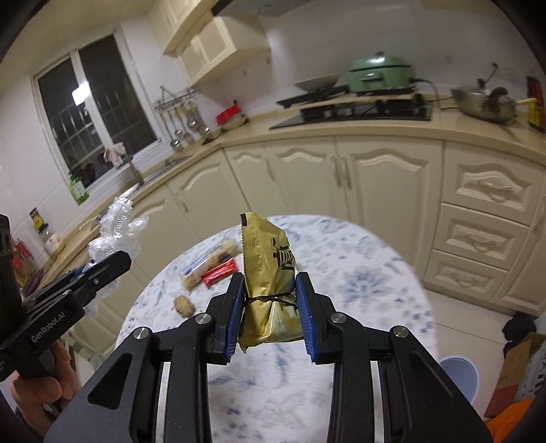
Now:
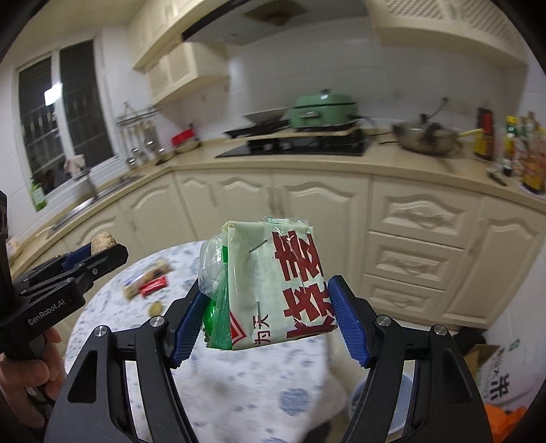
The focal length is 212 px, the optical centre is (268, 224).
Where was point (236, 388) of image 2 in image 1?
hidden
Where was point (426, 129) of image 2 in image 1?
[489, 93]
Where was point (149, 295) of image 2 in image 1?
[215, 284]
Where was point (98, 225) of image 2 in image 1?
[147, 210]
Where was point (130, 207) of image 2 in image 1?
[179, 188]
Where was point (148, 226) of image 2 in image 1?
[200, 207]
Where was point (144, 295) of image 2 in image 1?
[208, 285]
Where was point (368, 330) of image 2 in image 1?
on the gripper
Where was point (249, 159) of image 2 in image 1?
[308, 128]
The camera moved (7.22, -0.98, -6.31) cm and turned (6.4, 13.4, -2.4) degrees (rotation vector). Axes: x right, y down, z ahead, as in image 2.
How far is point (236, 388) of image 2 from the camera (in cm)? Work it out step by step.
Match in image 1: hidden, so can't triangulate
Depth ≈ 21.4 cm
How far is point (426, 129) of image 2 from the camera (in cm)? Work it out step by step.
Match in image 1: (489, 93)
Lens distortion: too large to triangulate
Depth ≈ 52.9 cm
